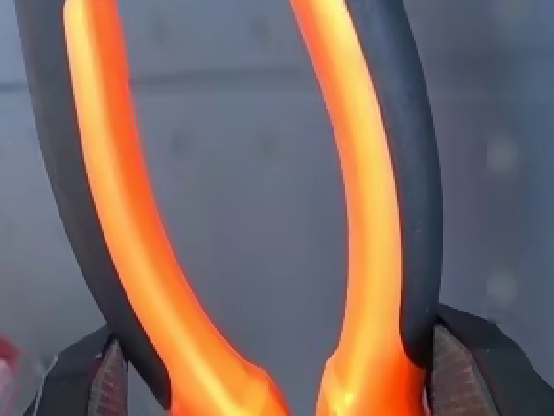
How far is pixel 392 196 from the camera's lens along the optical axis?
12.5cm

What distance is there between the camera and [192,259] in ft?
0.77

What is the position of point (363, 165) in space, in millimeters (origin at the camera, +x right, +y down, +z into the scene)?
(14, -7, 125)

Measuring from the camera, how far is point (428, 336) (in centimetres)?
13.1

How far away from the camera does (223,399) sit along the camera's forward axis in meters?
0.13

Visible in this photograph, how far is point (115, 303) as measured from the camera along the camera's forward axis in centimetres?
12.8

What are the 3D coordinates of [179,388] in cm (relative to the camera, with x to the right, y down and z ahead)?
(-1.7, 3.1, 12.8)

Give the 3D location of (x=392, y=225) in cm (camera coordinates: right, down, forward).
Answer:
(1.9, 0.3, 12.6)

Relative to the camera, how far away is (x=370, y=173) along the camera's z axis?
125mm

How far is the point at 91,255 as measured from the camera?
12.6 cm

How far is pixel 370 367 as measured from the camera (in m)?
0.13

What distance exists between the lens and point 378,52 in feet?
0.40
